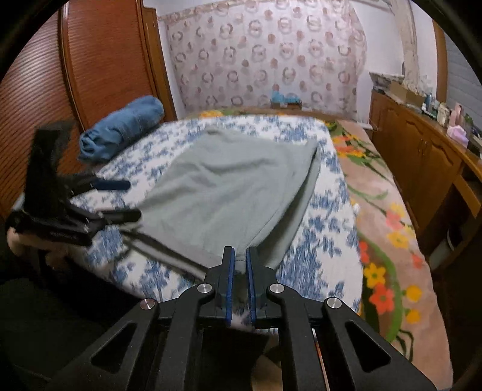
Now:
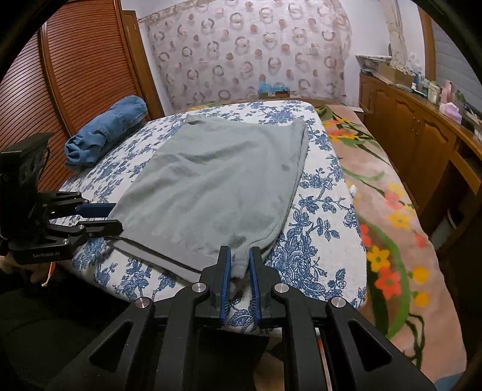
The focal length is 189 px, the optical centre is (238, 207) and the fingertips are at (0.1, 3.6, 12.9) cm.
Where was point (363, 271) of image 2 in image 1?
[359, 286]
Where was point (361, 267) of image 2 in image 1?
[357, 282]
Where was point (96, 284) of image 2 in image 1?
[111, 281]
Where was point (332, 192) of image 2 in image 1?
[338, 214]
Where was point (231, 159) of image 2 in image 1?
[247, 173]
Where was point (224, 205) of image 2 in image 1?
[239, 218]
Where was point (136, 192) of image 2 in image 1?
[155, 197]
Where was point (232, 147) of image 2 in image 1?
[249, 161]
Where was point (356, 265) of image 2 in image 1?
[354, 279]
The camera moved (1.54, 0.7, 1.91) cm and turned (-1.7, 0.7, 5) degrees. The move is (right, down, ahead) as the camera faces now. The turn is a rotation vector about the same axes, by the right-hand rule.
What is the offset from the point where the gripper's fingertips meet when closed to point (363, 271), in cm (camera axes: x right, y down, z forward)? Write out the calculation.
In image 1: (359, 286)
Lens distortion: too large to triangulate
Depth by eye ≈ 11.3 cm
Right of the camera ≈ 9.3 cm
Down from the camera ≈ 4.8 cm
From the fingertips = (right, down, depth) - fingertips = (9.3, 4.8, 11.3) - (0.1, 3.6, 12.9) = (9.2, 1.2, -1.6) cm
Is that point where the fingertips would close? no
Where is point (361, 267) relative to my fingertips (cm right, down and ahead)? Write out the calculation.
In image 1: (357, 282)
Lens distortion: too large to triangulate
Depth by eye ≈ 11.7 cm
Right of the camera ≈ 9.4 cm
Down from the camera ≈ 4.6 cm
From the fingertips = (right, down, depth) - fingertips = (9.4, 4.6, 11.7) - (0.1, 3.6, 12.9) = (9.3, 1.0, -1.2) cm
Is that point where the fingertips would close? no
